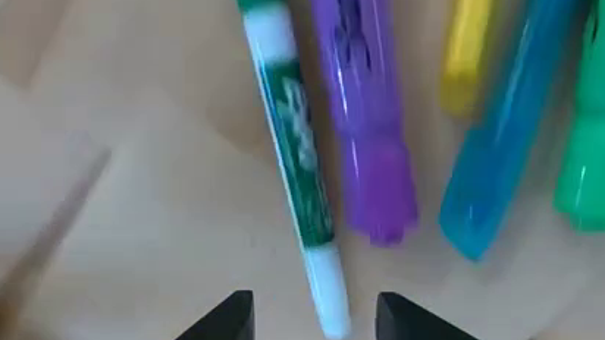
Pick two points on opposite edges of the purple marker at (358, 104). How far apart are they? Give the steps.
True size ~ 1.7 cm
Endpoints: (331, 108), (400, 99)
Size in the image = sqrt((400 - 331)**2 + (108 - 99)**2) = 70 px
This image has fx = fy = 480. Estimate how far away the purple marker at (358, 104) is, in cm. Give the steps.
Distance from the camera = focal length * true size / size in the image = 480 * 1.7 / 70 = 11.7 cm
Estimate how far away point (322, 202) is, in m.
0.131
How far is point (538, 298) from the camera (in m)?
0.147
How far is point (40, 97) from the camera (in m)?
0.132
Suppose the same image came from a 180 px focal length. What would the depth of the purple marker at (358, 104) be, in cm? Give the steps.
Distance from the camera = focal length * true size / size in the image = 180 * 1.7 / 70 = 4.4 cm
